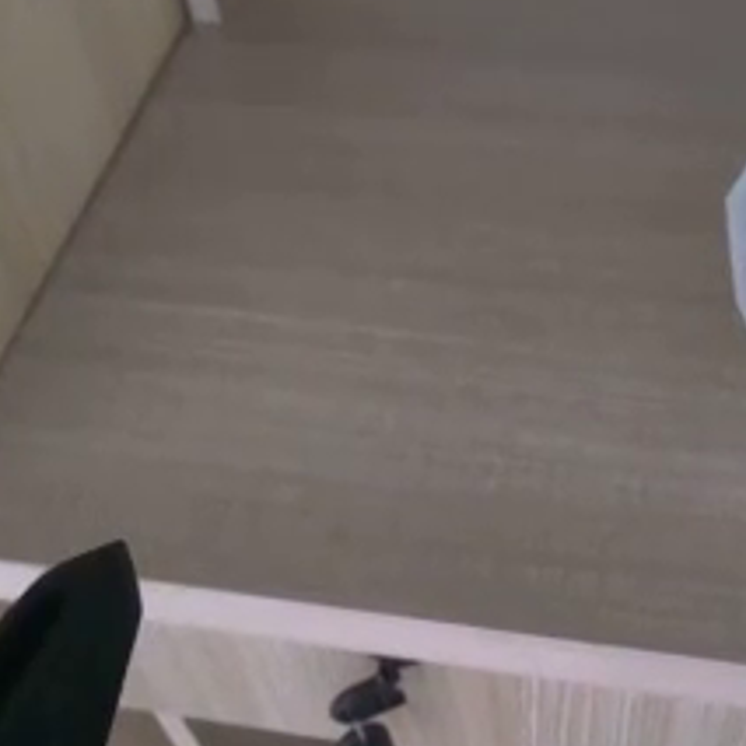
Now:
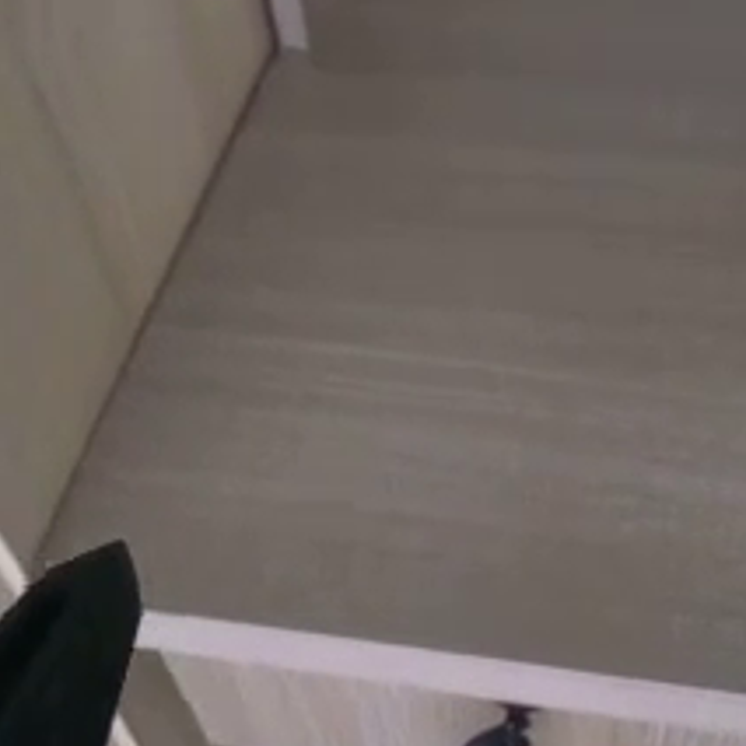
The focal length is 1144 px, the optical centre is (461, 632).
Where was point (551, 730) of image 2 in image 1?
[428, 684]
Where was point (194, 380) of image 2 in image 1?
[85, 344]
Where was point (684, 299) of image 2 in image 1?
[568, 266]
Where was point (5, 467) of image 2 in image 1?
out of view
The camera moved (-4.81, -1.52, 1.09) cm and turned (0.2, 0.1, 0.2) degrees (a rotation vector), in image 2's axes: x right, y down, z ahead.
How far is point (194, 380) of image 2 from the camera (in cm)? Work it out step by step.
Match in image 1: (85, 344)
Lens distortion: small
With the camera's turn undone = (85, 344) rotated by (-0.2, -0.1, -0.2) degrees = (82, 349)
Shift in x = 82 - 194 = -112 px
Pixels from centre = 82 - 461 = -379 px
Depth = (focal length · move right - pixels from centre · move ahead) / shift = (1144 · (-4.81) - (-379) · 1.09) / (-112) = (-5502.64 - (-413.11)) / (-112) = -5089.53 / (-112) = 45.4 cm
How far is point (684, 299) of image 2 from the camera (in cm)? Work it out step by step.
Match in image 1: (568, 266)
Lens distortion: small
With the camera's turn undone = (568, 266) rotated by (-0.2, -0.1, -0.2) degrees = (565, 270)
Shift in x = 565 - 684 = -119 px
Pixels from centre = 565 - 461 = 104 px
Depth = (focal length · move right - pixels from centre · move ahead) / shift = (1144 · (-4.81) - 104 · 1.09) / (-119) = (-5502.64 - 113.36) / (-119) = -5616 / (-119) = 47.2 cm
